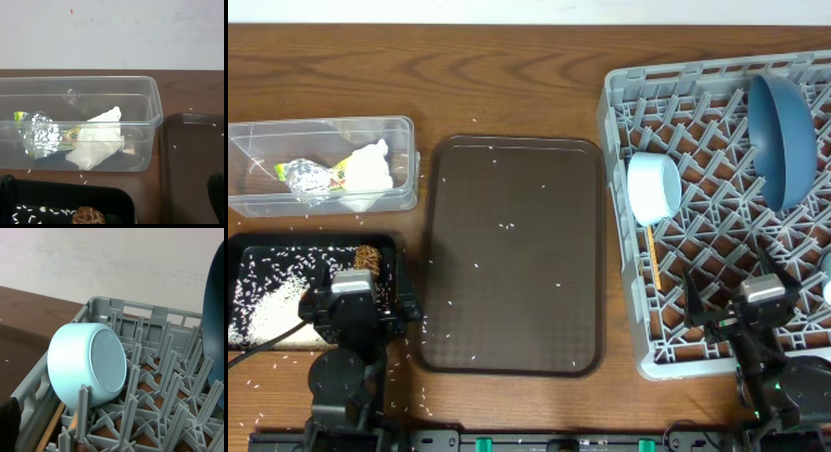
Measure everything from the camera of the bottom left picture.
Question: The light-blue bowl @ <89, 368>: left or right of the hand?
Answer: Compared with the jaws, the light-blue bowl @ <89, 368> is off to the left.

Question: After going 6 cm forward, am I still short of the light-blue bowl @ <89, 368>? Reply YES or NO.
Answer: YES

